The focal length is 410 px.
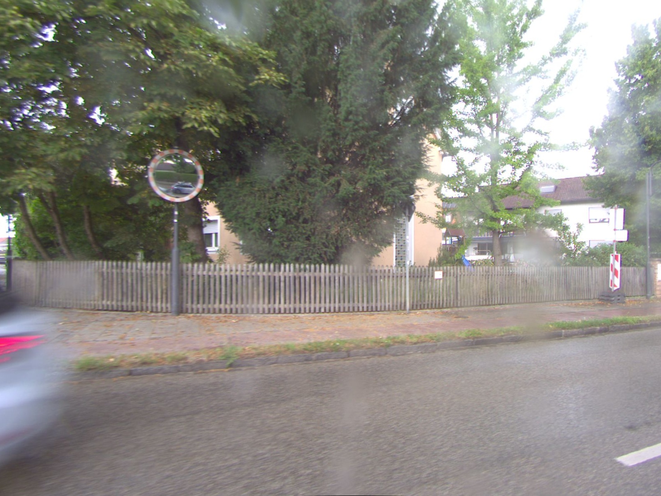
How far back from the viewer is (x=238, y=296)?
33.2 feet

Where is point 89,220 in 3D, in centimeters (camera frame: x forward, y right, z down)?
(1067, -604, -65)

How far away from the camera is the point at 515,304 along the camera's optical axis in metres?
10.7

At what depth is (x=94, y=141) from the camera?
7.74 metres

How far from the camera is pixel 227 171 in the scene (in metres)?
8.53

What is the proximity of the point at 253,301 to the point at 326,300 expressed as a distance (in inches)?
70.2

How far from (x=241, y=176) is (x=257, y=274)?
1.94 metres

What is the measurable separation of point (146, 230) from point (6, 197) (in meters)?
4.15

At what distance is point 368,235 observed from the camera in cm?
923

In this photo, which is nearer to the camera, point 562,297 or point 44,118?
point 44,118

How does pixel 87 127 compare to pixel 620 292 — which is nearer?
pixel 87 127

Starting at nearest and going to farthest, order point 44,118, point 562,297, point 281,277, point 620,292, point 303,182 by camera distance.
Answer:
point 44,118 < point 281,277 < point 303,182 < point 562,297 < point 620,292

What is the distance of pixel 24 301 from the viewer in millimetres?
2459

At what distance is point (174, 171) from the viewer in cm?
806

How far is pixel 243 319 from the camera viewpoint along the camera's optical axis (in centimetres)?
785

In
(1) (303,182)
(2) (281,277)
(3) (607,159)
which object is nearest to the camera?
(2) (281,277)

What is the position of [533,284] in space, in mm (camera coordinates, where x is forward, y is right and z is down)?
(11217, 5786, 1013)

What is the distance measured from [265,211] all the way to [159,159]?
2.15 meters

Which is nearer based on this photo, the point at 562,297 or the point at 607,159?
the point at 562,297

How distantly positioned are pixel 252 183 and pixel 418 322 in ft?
13.8

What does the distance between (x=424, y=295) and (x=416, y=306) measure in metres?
0.34

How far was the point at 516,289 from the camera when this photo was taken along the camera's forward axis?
10.8 meters

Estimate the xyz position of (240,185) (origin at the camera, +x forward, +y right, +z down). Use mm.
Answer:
(8401, -1806, -1211)
